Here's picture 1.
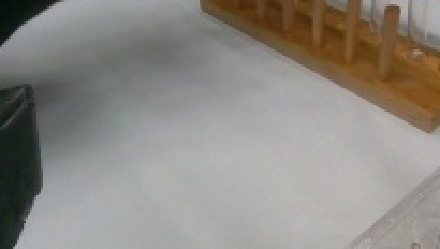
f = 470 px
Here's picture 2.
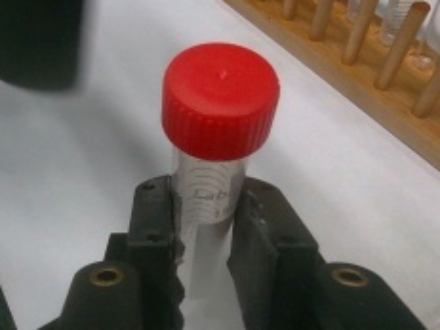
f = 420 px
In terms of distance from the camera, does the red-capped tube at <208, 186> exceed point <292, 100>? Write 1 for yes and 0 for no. 0
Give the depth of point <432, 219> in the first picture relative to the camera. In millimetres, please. 178
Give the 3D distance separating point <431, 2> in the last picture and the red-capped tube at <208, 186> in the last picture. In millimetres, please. 372
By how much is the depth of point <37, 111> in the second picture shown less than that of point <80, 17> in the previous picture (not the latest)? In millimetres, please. 175
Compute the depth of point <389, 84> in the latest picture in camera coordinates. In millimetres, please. 283
